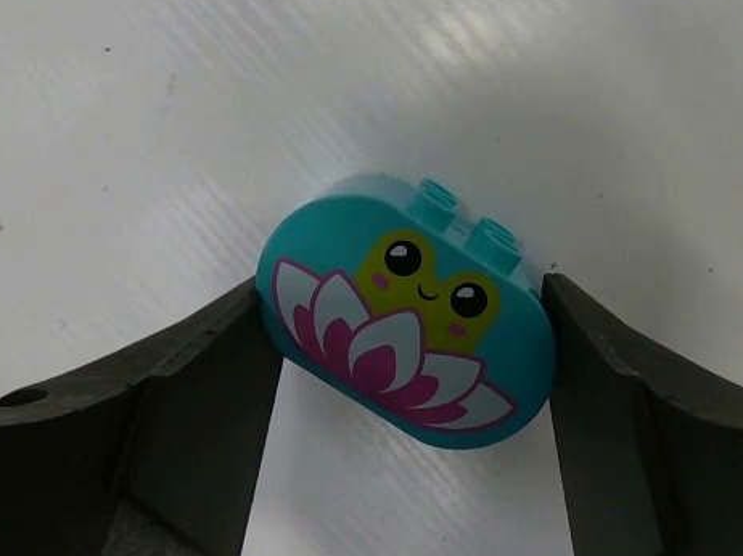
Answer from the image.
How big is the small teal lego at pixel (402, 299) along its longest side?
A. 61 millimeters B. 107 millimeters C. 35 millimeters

A

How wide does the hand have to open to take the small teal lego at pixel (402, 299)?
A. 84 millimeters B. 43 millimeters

B

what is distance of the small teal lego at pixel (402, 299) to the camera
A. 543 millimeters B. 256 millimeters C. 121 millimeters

C

